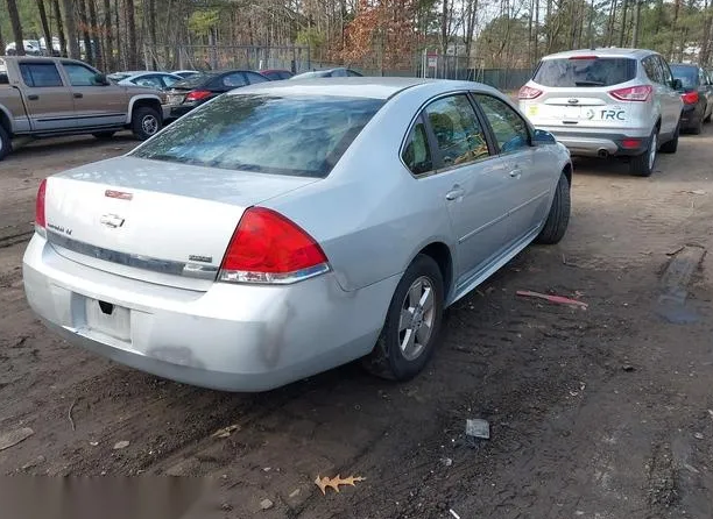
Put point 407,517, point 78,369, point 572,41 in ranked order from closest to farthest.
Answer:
point 407,517
point 78,369
point 572,41

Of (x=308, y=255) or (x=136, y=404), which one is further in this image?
(x=136, y=404)

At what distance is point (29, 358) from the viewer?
12.4 feet

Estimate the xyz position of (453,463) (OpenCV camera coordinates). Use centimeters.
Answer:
(44, 93, 284)

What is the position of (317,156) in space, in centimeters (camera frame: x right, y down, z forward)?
(-20, -52, 317)

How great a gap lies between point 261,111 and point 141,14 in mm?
46749

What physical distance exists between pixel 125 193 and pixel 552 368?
2.58 m

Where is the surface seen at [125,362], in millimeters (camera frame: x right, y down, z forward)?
(-1049, 468, 2838)

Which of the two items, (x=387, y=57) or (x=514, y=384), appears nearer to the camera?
(x=514, y=384)

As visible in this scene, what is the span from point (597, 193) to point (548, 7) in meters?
42.4

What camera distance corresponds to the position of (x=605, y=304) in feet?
15.6

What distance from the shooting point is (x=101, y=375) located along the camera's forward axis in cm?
358

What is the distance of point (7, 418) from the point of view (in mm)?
3154

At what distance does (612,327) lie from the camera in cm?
435

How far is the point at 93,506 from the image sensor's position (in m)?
2.58

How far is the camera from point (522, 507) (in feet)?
8.43

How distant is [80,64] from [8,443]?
11709 mm

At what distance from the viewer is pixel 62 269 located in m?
3.02

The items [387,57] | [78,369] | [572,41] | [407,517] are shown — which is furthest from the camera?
[572,41]

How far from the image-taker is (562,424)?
3168 mm

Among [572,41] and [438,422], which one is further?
[572,41]

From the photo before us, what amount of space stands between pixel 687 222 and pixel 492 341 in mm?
4302

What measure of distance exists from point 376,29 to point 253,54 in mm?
7832
